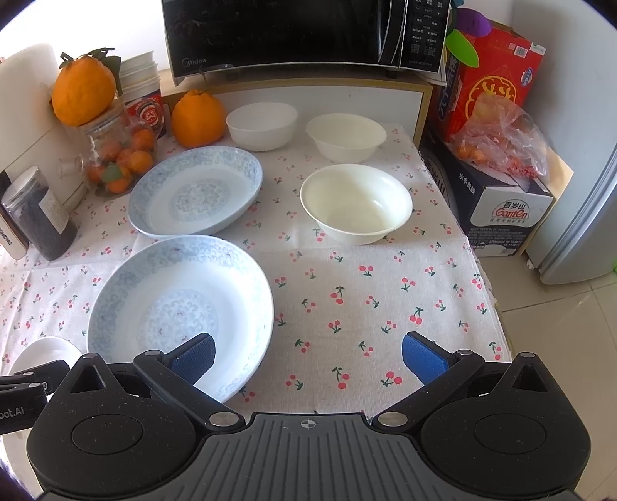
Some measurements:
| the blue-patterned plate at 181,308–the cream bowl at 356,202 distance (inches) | 8.9 |
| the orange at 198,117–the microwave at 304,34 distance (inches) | 8.2 |
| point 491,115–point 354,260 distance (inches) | 21.8 |
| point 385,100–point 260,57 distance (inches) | 9.8 |
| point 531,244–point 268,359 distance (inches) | 32.0 |
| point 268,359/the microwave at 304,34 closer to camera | point 268,359 |
